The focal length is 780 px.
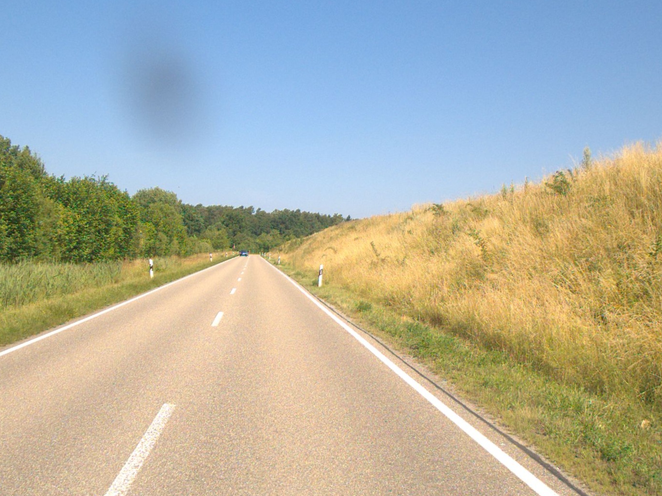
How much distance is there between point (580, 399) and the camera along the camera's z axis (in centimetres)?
793

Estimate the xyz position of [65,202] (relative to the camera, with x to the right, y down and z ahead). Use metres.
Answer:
(-17.54, -2.88, 50.77)

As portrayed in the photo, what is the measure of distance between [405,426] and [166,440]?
7.07 feet

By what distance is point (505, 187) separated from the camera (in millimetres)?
32963

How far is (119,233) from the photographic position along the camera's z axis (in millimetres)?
65376

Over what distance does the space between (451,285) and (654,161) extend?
5856 mm

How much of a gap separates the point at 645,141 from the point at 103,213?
44680 mm

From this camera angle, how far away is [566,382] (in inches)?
386

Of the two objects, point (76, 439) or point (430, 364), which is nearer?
point (76, 439)

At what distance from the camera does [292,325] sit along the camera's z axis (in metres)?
16.3

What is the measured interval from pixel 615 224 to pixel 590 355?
7.07 m

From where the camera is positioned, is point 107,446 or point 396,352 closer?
point 107,446

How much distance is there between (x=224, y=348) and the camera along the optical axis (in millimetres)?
12269

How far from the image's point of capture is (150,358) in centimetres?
1094

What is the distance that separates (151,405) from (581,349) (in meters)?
6.20

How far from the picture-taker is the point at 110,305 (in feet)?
67.5

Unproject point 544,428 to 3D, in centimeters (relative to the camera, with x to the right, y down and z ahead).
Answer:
(192, 155, 707)

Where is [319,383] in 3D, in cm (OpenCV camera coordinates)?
(-13, 154, 929)

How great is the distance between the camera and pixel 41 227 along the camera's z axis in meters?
43.1

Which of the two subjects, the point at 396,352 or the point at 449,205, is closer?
the point at 396,352

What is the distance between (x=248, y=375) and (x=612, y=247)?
9.46 m

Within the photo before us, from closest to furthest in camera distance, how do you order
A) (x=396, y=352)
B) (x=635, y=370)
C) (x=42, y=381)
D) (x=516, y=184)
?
(x=42, y=381) → (x=635, y=370) → (x=396, y=352) → (x=516, y=184)

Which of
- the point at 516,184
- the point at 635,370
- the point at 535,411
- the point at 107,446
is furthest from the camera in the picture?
the point at 516,184
